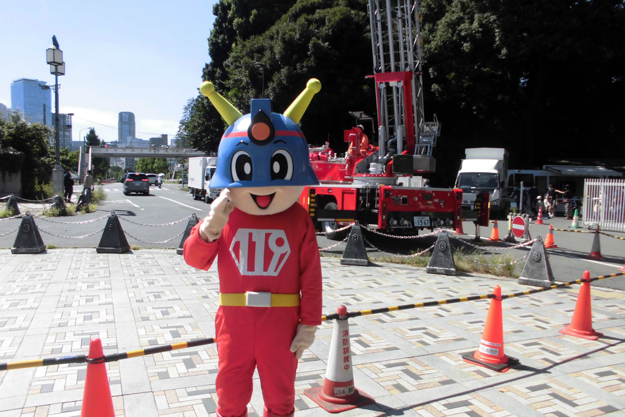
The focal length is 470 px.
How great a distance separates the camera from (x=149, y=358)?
15.2 feet

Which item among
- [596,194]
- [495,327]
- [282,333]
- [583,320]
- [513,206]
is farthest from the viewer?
[513,206]

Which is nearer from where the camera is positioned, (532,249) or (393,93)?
(532,249)

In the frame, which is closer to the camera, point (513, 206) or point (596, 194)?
point (596, 194)

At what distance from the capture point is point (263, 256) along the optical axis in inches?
110

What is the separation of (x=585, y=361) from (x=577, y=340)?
65 cm

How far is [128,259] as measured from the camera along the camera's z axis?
378 inches

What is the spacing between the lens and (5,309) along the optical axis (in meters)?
6.00

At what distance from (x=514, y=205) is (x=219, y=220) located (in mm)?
24720

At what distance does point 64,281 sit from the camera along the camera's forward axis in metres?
7.54

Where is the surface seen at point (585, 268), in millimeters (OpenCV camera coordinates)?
(5778, 1278, 10031)

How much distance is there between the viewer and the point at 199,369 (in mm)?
4395

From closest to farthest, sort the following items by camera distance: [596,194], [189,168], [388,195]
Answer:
[388,195] < [596,194] < [189,168]

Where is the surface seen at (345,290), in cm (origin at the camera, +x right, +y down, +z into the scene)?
(52, 129, 745)

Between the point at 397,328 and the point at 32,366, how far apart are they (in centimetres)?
407

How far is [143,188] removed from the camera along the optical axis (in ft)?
116

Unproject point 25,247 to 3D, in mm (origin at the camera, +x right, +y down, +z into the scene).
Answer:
(-5915, 806, 9789)

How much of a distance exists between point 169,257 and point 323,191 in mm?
4061

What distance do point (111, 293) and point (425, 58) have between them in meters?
24.0

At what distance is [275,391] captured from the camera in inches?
108

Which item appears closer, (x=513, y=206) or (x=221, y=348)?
(x=221, y=348)

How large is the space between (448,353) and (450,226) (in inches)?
279

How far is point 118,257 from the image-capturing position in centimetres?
975
